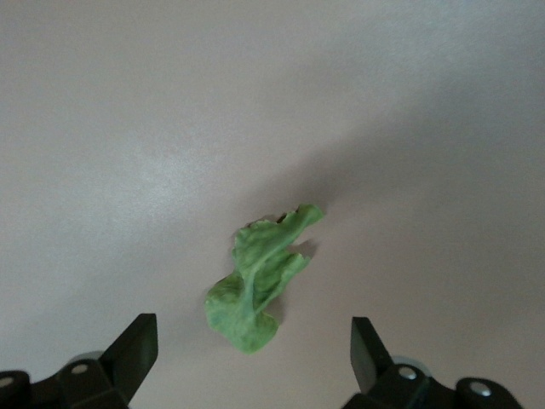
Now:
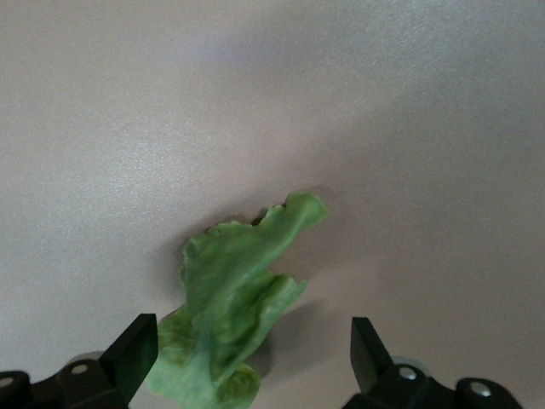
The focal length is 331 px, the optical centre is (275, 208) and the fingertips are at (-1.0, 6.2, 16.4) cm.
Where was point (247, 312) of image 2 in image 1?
[273, 274]
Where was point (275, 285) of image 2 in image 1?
[290, 259]
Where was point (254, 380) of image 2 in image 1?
[274, 322]
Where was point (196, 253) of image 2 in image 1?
[244, 238]
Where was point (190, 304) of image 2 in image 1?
[241, 267]
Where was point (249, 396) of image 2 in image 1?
[272, 330]
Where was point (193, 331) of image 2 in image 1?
[243, 282]
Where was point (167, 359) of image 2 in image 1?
[225, 301]
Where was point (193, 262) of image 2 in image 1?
[242, 243]
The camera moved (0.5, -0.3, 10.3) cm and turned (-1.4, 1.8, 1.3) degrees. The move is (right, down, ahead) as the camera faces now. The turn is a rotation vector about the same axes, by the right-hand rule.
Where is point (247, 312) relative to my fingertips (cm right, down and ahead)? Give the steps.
Same point in image 1: (273, 274)
Lens distortion: small
Without the rotation = (273, 274) rotated by (1.4, -1.8, -1.3) degrees = (264, 266)
Shift in y = 266 - 312 = -46 px
Pixels from centre = 266 - 208 = 58 px
Depth = (focal length * move down - pixels from centre * move ahead) / shift = (331 * (-0.3) - 58 * 10.3) / (-46) = (-99.3 - 597.4) / (-46) = -696.7 / (-46) = 15.1 cm
Right of the camera = (x - centre x) * depth / focal length = (247 - 275) * 15.1 / 331 = -1.3 cm
Down from the camera = (y - centre y) * depth / focal length = (312 - 208) * 15.1 / 331 = 4.7 cm
Offset = (right, down, depth) - fingertips = (-1.3, 4.7, 15.1) - (-1.0, 6.2, 16.4) = (-0.3, -1.5, -1.3) cm
Between the fingers? maybe
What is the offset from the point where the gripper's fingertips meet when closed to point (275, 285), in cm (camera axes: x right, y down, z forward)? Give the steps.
Same point in image 1: (290, 259)
Lens distortion: small
Without the rotation = (290, 259) rotated by (1.4, -1.8, -1.3) degrees = (281, 250)
Shift in y = 250 - 285 = -35 px
Pixels from centre = 250 - 208 = 42 px
Depth = (focal length * move down - pixels from centre * move ahead) / shift = (331 * (-0.3) - 42 * 10.3) / (-35) = (-99.3 - 432.6) / (-35) = -531.9 / (-35) = 15.2 cm
Right of the camera = (x - centre x) * depth / focal length = (275 - 275) * 15.2 / 331 = 0.0 cm
Down from the camera = (y - centre y) * depth / focal length = (285 - 208) * 15.2 / 331 = 3.5 cm
Offset = (right, down, depth) - fingertips = (0.0, 3.5, 15.2) - (-1.0, 6.2, 16.4) = (1.0, -2.7, -1.2) cm
Between the fingers? no
